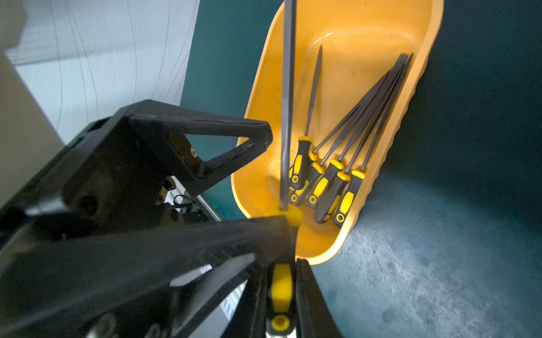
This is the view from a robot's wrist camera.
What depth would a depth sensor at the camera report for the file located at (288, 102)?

about 8.3 centimetres

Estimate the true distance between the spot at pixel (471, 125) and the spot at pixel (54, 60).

about 66.2 centimetres

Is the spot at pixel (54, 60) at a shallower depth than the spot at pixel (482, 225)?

no

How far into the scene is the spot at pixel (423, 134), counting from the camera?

about 17.5 centimetres

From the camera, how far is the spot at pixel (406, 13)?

about 17.8 centimetres

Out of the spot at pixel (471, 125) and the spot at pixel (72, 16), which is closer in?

the spot at pixel (471, 125)

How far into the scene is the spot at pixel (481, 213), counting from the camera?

about 14.9 centimetres

